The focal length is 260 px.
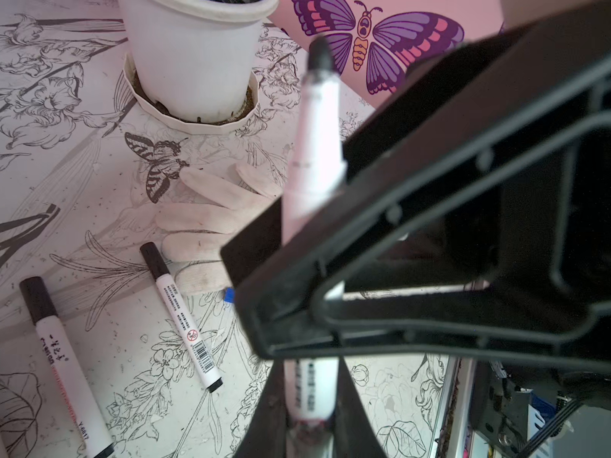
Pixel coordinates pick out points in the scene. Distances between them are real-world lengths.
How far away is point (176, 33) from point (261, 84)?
188 millimetres

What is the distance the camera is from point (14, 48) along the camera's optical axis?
0.290 m

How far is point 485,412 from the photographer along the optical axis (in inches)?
11.55

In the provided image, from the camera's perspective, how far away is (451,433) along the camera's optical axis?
281mm

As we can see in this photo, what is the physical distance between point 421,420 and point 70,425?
12.29 inches

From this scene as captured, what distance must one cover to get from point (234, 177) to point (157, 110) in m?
0.114

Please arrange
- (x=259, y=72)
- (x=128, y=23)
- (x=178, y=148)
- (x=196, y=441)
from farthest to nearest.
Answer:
(x=259, y=72) → (x=178, y=148) → (x=128, y=23) → (x=196, y=441)

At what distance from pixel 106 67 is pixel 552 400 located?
26.73 inches

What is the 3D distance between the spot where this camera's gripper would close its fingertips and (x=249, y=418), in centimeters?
17.5

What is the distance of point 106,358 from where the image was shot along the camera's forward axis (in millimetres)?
212

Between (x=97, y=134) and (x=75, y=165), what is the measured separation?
0.136 ft

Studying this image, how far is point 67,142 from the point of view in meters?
0.268

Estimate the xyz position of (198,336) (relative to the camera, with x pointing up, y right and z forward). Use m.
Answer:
(-0.088, -0.093, 0.227)

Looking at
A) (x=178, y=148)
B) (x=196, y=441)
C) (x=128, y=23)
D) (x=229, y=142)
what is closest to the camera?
(x=196, y=441)

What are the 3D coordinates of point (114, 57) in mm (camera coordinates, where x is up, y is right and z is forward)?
(206, -244, 331)

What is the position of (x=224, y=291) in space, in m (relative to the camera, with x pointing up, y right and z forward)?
(-0.059, -0.081, 0.262)

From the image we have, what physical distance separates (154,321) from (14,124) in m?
0.233

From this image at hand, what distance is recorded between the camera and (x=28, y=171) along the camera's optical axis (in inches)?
9.65

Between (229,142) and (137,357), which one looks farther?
(229,142)

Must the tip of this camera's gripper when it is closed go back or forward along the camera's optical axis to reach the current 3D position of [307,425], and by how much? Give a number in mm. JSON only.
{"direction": "back", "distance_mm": 32}

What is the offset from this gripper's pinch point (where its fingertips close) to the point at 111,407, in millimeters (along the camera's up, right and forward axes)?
(-79, -149, 105)

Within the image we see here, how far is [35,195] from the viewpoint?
239 mm

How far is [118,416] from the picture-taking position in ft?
0.658

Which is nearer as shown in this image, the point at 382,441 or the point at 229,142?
the point at 382,441

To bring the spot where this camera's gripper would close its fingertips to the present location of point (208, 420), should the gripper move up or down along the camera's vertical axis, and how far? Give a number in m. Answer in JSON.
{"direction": "down", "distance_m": 0.100}

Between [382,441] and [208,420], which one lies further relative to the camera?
[382,441]

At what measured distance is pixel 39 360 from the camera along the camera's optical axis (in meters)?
0.199
